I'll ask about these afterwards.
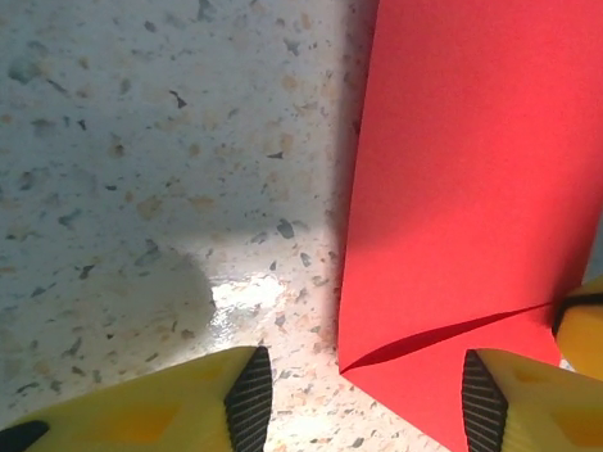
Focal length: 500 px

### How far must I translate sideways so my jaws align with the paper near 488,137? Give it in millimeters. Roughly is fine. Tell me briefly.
30 mm to the right or so.

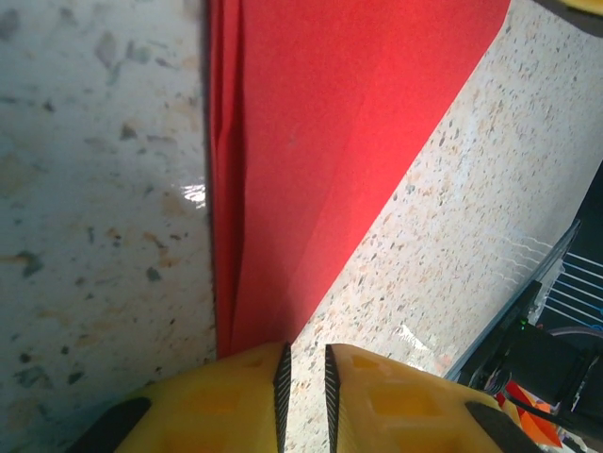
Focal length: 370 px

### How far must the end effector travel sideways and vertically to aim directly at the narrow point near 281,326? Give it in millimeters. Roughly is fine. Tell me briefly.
Roughly 6 mm to the left and 10 mm up.

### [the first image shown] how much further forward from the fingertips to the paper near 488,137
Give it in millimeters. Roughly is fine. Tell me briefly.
50 mm ahead.

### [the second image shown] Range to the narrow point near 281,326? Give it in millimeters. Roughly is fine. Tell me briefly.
90 mm from the camera.

